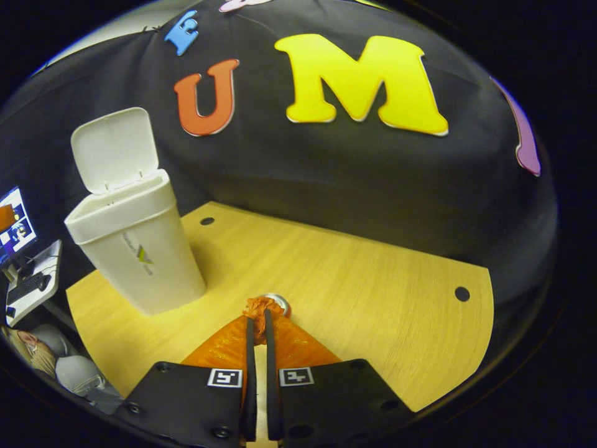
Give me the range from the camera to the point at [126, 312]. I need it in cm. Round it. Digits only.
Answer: 29
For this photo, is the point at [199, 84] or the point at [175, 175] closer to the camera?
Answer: point at [199, 84]
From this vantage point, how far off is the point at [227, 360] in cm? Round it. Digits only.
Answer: 7
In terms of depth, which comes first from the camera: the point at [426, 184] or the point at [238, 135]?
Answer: point at [426, 184]
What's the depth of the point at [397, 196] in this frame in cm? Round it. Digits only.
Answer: 42
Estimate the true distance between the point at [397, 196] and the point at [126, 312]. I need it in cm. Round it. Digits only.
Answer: 71
